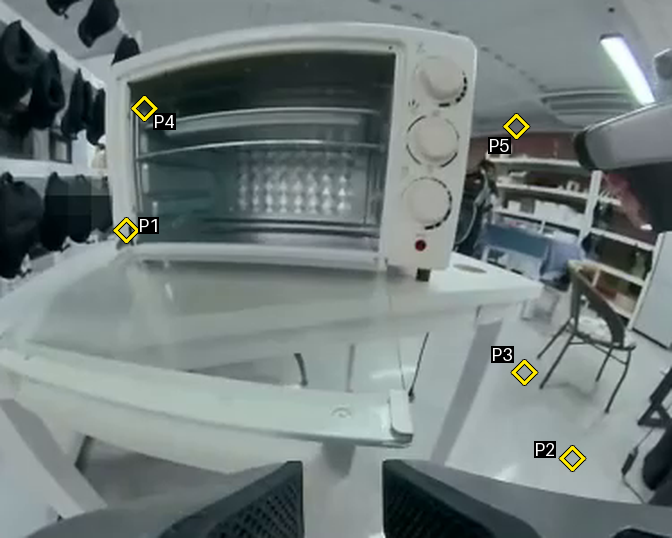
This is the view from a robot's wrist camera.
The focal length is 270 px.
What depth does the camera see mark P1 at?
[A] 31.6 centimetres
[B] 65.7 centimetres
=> [A] 31.6 centimetres
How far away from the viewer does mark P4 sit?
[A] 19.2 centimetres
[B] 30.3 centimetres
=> [B] 30.3 centimetres
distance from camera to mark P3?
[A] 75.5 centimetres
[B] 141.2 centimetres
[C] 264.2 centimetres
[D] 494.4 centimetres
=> [B] 141.2 centimetres
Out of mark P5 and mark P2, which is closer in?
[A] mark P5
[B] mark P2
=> [B] mark P2
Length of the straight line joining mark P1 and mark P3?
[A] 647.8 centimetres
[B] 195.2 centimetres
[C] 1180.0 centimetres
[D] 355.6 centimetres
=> [B] 195.2 centimetres
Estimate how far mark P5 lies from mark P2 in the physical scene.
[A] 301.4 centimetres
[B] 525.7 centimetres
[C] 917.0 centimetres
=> [B] 525.7 centimetres
